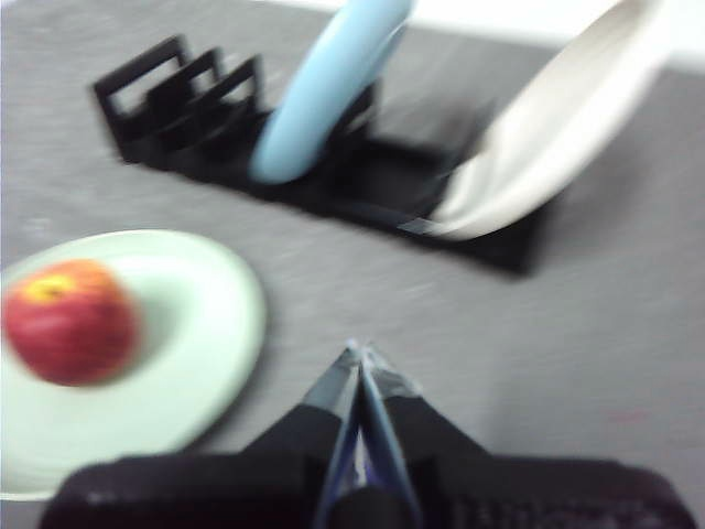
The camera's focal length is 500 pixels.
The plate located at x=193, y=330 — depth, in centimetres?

Roughly 34.3 cm.

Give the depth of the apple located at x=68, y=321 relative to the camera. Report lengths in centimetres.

The apple located at x=68, y=321 sits about 26.8 cm away.

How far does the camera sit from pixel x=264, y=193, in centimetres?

Pixel x=264, y=193 sits about 43.2 cm away.

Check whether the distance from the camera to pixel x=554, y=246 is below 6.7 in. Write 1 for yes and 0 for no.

0

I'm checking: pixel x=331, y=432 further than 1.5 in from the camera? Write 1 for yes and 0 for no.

1

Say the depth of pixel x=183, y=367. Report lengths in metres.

0.322 m.

